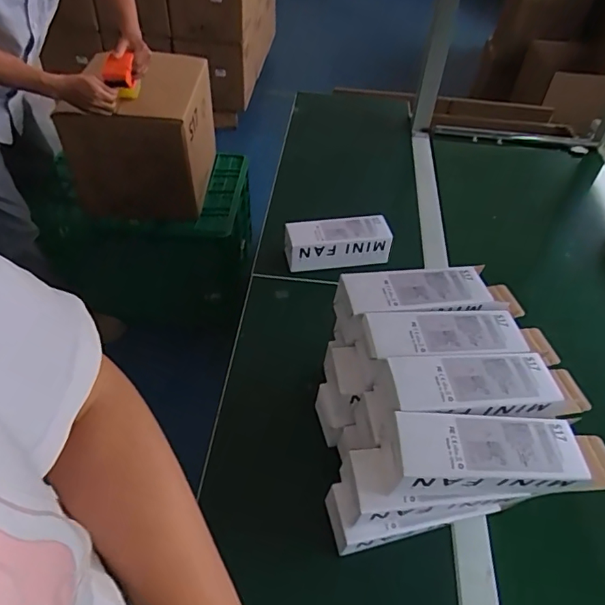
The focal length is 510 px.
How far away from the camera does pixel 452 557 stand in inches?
22.05

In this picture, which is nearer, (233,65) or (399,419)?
(399,419)

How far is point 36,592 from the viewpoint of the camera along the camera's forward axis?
0.179 metres

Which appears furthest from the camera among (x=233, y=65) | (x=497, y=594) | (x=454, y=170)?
(x=233, y=65)

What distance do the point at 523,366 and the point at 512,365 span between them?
1.2 centimetres

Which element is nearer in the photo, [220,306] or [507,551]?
[507,551]

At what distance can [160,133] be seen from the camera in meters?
1.285

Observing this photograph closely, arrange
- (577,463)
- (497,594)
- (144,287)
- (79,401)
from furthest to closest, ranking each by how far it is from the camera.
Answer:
(144,287) > (497,594) > (577,463) > (79,401)

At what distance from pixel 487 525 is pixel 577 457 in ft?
0.529

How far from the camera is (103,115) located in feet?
4.161

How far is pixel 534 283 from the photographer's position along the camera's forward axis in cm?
124.9

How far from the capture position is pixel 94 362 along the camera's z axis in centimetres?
33.5

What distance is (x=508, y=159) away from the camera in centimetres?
122.8

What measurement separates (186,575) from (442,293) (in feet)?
1.299

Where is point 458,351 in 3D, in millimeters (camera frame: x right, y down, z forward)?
(167, 53, 543)

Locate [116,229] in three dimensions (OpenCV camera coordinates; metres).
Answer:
(-0.561, -0.220, 1.537)

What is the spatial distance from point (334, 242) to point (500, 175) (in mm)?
639

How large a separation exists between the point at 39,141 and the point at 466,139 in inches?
50.23

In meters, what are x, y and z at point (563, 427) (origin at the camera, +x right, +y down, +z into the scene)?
(0.251, 0.120, 0.487)

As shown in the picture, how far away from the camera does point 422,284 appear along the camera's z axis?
1.975 ft

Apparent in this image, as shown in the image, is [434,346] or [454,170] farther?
[454,170]

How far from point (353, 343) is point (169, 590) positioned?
328 mm

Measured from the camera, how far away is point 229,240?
1.735 m
